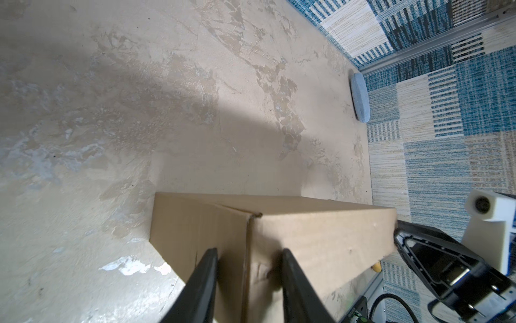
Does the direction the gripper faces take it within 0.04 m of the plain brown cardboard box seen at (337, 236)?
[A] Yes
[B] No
[B] No
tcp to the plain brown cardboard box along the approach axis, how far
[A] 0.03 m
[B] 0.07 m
[A] 0.03 m
